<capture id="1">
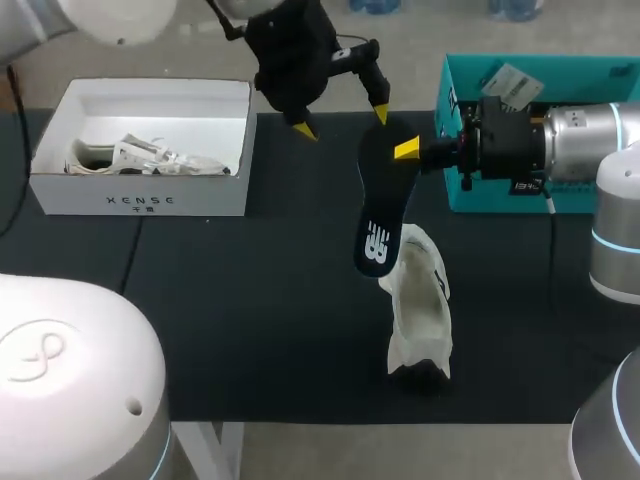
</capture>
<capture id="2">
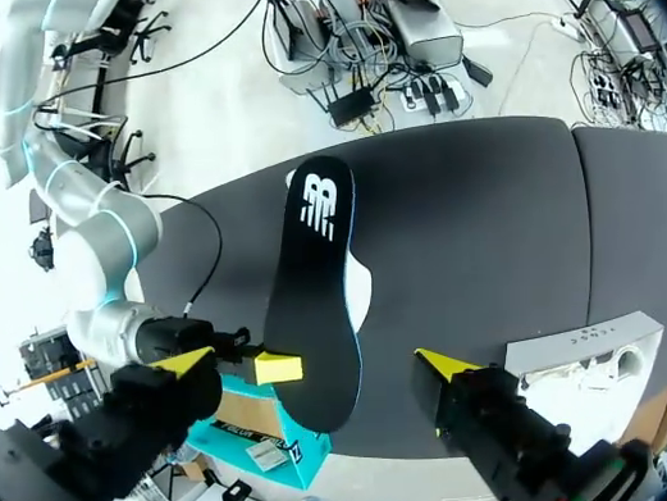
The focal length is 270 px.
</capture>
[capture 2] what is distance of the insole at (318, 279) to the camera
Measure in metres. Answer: 0.222
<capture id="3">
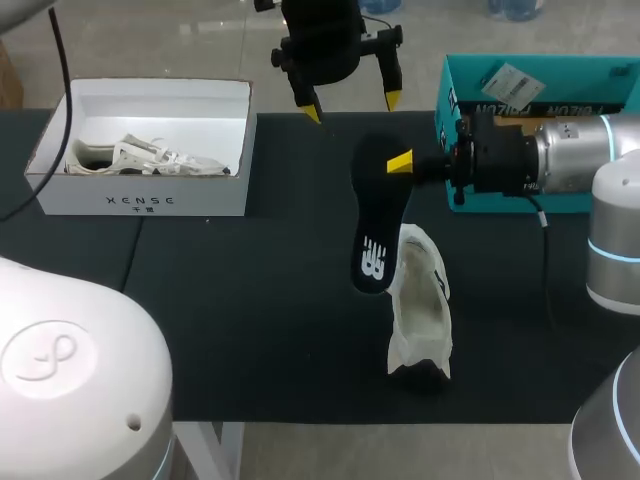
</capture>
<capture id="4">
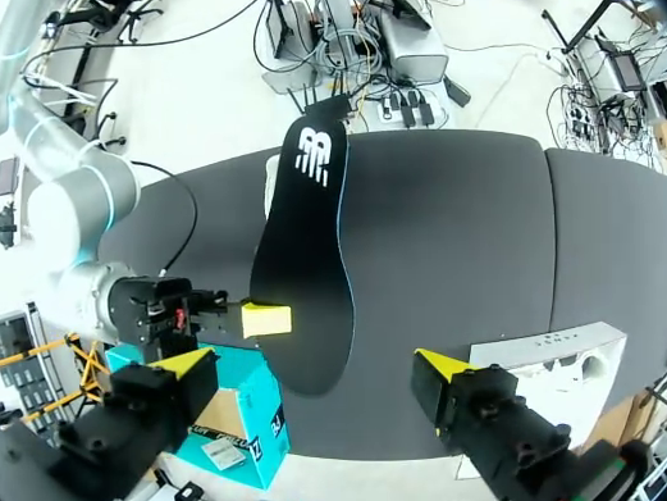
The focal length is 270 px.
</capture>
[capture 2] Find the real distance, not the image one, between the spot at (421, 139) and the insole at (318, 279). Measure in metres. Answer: 0.329
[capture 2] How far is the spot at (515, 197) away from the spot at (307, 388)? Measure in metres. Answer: 0.418
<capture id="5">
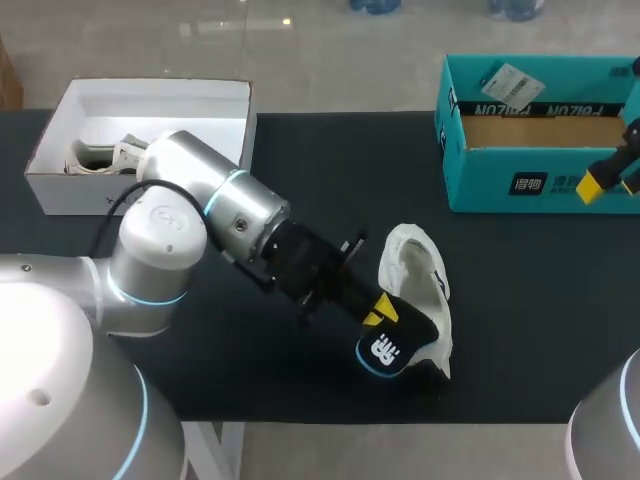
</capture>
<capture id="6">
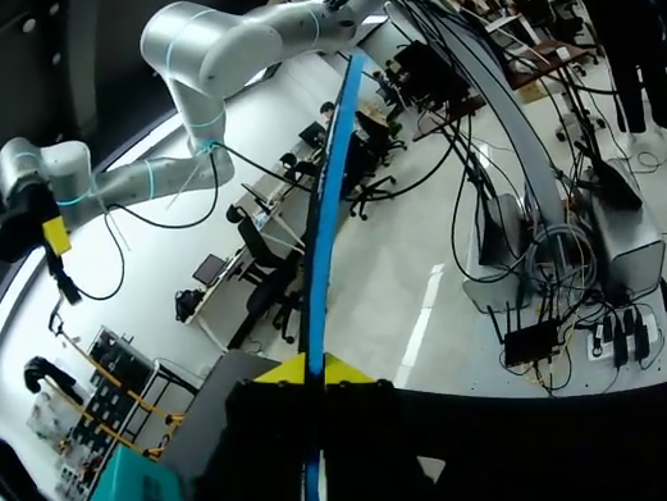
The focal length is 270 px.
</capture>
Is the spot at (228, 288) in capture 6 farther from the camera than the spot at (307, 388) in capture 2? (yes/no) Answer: Yes
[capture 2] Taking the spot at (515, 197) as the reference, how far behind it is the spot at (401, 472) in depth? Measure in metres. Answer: 0.985
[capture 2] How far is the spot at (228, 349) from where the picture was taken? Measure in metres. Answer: 0.240
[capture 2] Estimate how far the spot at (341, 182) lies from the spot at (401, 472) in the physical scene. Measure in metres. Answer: 2.001
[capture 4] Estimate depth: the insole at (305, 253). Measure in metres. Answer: 0.219
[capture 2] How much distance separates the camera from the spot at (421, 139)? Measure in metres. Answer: 0.412
